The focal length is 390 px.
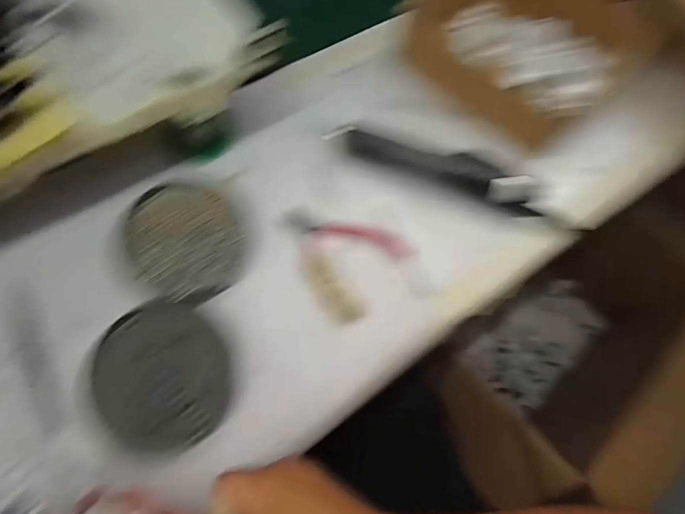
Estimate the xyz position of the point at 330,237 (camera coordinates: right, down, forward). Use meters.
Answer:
(-0.011, -0.018, 0.369)

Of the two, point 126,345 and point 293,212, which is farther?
point 293,212

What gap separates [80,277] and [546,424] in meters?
1.025

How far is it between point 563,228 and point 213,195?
1.118 ft

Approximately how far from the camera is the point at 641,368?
824mm

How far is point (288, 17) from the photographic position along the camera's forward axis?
52.6 cm

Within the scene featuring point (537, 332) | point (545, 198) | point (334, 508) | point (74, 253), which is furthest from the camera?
point (537, 332)

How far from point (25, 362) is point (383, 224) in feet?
1.076

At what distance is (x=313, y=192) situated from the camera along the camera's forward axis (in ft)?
1.259

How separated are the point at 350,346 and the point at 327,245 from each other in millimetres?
96

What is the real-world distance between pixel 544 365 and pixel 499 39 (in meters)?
0.850

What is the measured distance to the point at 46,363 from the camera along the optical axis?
1.023 ft

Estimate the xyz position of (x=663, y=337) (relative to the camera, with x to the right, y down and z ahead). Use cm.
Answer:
(66.6, 16.7, 80.1)

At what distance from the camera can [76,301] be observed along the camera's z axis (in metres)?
0.324

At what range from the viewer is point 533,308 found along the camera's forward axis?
1052 millimetres

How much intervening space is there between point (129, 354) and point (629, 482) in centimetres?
92.0

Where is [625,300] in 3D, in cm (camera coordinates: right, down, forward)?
(64.8, 10.0, 88.5)

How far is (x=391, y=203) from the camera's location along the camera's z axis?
1.272 feet

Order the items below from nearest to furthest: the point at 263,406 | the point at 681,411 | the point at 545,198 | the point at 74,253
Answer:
1. the point at 263,406
2. the point at 74,253
3. the point at 545,198
4. the point at 681,411

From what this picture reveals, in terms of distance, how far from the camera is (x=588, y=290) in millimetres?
955

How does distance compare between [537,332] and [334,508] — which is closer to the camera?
[334,508]

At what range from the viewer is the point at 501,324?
108.5cm

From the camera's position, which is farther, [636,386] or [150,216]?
[636,386]
